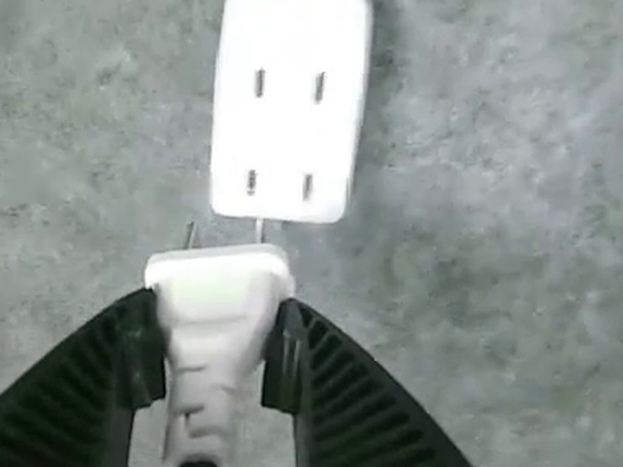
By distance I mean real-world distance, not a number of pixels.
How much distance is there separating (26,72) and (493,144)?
0.362ft

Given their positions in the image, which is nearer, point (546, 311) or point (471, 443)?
point (546, 311)

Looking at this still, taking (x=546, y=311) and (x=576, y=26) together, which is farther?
(x=546, y=311)

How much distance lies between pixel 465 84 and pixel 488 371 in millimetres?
84

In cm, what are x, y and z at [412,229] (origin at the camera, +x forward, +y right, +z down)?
(18.6, 2.5, -0.1)

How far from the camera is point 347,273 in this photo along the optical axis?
0.636 feet

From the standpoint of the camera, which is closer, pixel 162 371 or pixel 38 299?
pixel 162 371

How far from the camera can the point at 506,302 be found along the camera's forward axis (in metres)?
0.196

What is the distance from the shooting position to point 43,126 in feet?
0.577

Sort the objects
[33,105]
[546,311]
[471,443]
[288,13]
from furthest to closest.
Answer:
[471,443] → [546,311] → [33,105] → [288,13]

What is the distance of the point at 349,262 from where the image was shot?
19.2 cm

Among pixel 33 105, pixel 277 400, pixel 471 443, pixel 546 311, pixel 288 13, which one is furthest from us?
pixel 471 443

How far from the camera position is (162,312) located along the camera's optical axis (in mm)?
130

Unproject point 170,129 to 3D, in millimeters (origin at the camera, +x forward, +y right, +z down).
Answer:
(175, -34, -25)

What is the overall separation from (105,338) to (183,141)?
0.072 m

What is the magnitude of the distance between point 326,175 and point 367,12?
0.116ft

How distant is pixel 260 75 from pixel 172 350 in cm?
5.9

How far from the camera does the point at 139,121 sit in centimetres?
17.4

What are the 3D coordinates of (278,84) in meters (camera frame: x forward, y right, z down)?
(0.151, -0.007, -0.031)

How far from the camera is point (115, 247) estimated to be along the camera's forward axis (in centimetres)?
19.3

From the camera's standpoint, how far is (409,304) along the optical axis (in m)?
0.198

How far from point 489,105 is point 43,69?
10.3 centimetres

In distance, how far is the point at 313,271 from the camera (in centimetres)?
19.4
